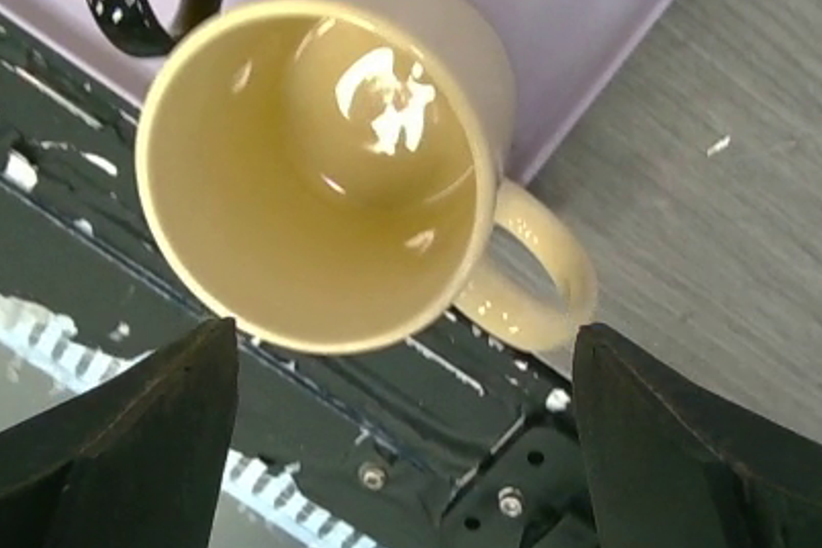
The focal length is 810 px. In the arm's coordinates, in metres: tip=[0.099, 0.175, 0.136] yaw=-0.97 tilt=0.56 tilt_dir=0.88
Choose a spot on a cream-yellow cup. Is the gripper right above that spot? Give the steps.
Cream-yellow cup: at (324, 144)
Going straight down, the gripper lands at: (432, 269)
Error right in the picture ≈ -0.042 m
Error up in the picture ≈ 0.015 m
Picture right, in the arm's axes = (cos(yaw), sin(yaw)) = (cos(-0.97), sin(-0.97)) = (0.565, -0.825)
Picture up, in the arm's axes = (-sin(yaw), cos(yaw)) = (0.825, 0.565)
Move = error right · picture right + error up · picture up = -0.042 · (0.565, -0.825) + 0.015 · (0.825, 0.565) = (-0.011, 0.043) m
Target = tip + move = (0.099, 0.175) + (-0.011, 0.043) = (0.088, 0.218) m
Distance to move = √((-0.011)² + 0.043²) = 0.044 m
Lined up (within 0.02 m)? 0.044 ≥ 0.02, so no
